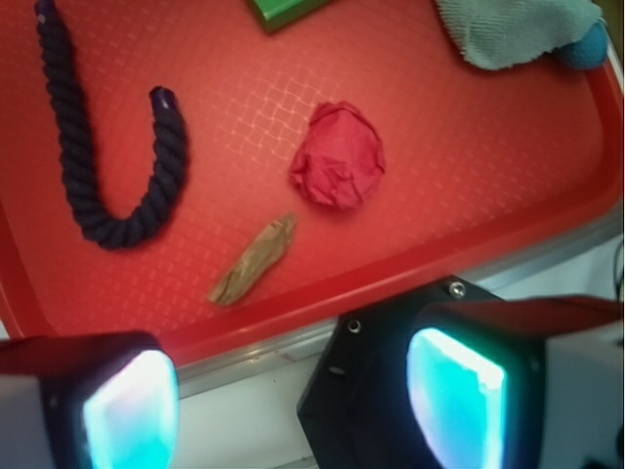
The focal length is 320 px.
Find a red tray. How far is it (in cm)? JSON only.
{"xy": [504, 160], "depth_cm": 18.9}
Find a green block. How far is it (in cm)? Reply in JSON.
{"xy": [278, 15], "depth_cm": 16.5}
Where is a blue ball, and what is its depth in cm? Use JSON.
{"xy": [587, 54], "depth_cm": 16.4}
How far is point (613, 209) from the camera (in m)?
0.187
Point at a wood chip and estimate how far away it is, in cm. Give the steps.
Pixel: (271, 243)
Edges: (218, 304), (295, 217)
Apparent span = sqrt((295 - 218)^2 + (304 - 217)^2) = 116 px
Real span: about 6.3 cm
Depth = focal length * real span / apparent span = 320 * 6.3 / 116 = 17.4 cm
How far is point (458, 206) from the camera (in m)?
0.190
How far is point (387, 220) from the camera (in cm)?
18.9
